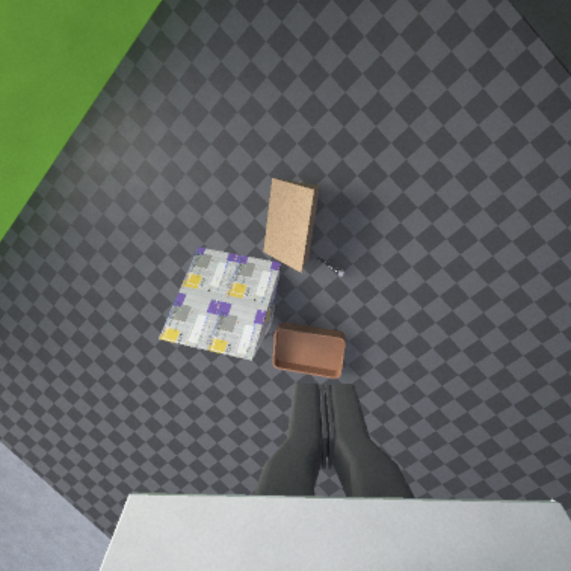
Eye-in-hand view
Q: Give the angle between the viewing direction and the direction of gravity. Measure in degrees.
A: ~22°
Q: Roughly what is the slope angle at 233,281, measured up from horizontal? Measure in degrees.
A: ~50°
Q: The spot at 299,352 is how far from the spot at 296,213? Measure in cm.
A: ~17.7 cm
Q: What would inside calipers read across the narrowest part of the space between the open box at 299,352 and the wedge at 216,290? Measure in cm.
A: ~0.8 cm
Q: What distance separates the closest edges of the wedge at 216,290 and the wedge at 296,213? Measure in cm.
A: ~0.9 cm
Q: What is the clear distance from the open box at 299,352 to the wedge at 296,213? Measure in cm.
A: ~8.1 cm
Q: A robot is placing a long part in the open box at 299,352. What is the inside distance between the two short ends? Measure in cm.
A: ~7.9 cm
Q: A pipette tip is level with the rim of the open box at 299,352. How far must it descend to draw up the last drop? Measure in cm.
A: ~1.6 cm
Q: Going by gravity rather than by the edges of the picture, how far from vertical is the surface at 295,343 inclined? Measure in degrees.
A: ~90°
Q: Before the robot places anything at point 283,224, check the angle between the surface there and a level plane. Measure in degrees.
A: ~44°
